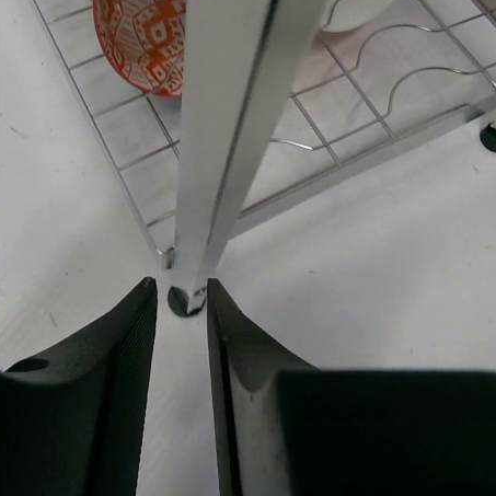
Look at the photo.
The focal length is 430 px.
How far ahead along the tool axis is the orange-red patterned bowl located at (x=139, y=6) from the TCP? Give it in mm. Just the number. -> 190
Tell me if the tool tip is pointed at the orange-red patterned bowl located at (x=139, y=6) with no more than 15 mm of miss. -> no
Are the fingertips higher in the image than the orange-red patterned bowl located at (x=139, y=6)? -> no
